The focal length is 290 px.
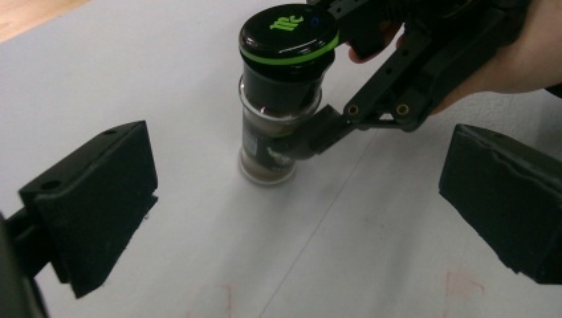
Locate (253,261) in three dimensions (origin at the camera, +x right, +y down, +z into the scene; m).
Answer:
(-0.017, 0.063, 0.176)

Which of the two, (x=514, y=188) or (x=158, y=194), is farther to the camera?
(x=158, y=194)

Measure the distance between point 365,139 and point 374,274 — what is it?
104 millimetres

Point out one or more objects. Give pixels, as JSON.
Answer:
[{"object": "small glass jar", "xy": [272, 125]}]

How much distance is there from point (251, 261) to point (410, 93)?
12.9cm

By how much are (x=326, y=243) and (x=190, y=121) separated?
135mm

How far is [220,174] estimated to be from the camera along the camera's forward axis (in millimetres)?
203

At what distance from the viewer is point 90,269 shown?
0.201 ft

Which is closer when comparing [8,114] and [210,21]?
[8,114]

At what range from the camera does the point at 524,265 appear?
0.06 meters

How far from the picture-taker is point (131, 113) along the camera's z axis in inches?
8.64

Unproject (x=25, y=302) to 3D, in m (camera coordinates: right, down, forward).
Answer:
(-0.035, 0.020, 0.039)

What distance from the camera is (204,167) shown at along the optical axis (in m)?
0.20

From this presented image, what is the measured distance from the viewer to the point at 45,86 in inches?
8.72

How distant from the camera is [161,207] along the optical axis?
0.611 feet

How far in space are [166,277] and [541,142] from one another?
1.056ft

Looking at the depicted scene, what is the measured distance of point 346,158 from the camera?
0.22 metres

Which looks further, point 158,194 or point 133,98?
point 133,98
